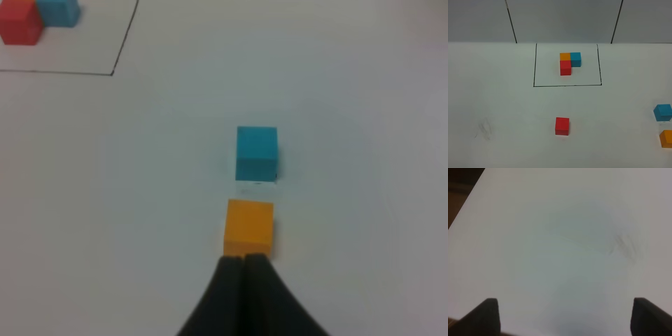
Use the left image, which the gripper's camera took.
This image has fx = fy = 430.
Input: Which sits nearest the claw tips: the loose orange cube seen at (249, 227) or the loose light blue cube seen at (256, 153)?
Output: the loose orange cube
